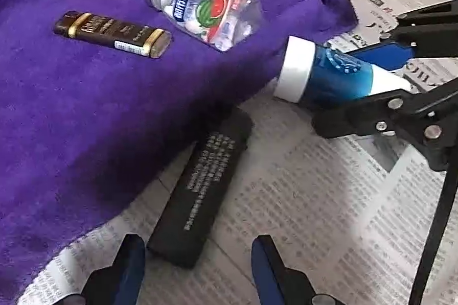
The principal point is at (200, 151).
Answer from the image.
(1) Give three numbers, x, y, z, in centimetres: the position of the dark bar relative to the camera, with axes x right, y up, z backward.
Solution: (-5.1, 7.9, -17.5)
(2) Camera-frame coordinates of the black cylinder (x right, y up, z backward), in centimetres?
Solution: (0.2, -1.0, -13.0)
